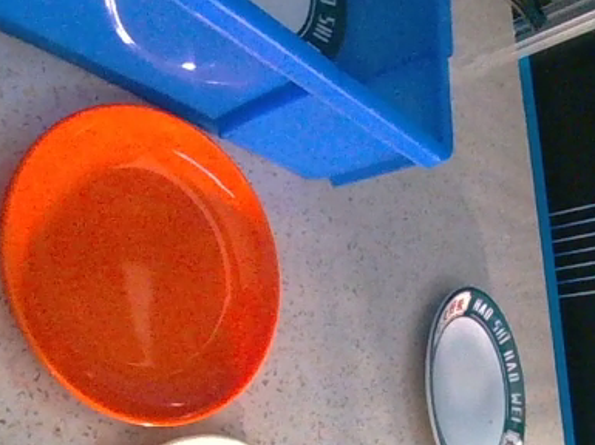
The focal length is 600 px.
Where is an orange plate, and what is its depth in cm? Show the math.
Pixel: (139, 247)
Opposite edges: (67, 120), (213, 411)
Size in pixels = √((213 - 67)² + (411 - 120)²) = 326 px
Actual size ≈ 14.7 cm
Distance from the camera = focal length · actual size / size in pixels = 600 · 14.7 / 326 = 27.1 cm
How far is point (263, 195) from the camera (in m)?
0.37
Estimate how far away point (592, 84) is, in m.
0.78
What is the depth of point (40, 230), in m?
0.25
